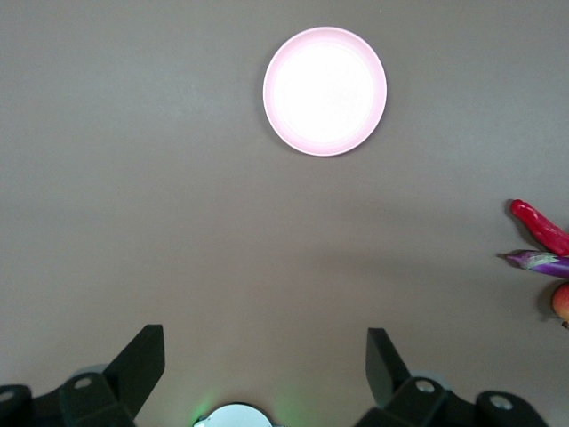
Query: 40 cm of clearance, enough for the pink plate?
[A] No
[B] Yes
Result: [B] Yes
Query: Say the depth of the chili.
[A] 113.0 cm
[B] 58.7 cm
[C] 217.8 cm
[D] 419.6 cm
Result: [B] 58.7 cm
